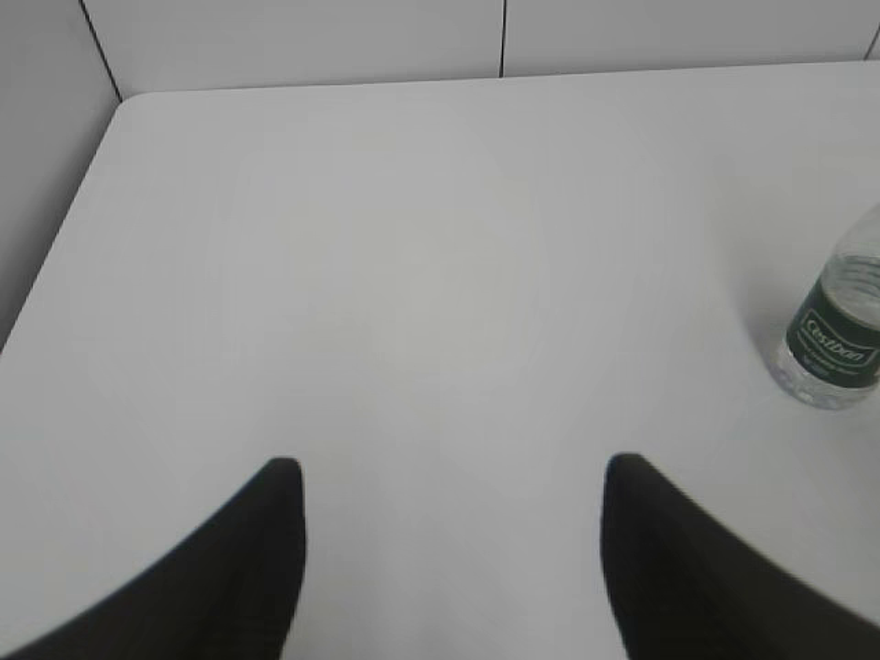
What left-right shift would put the TCP in line with the bottle at (827,365), in m?
0.219 right
How far forward along the gripper's axis does the bottle at (827,365) sit relative to the gripper's fingertips, in m? Number only.
0.259
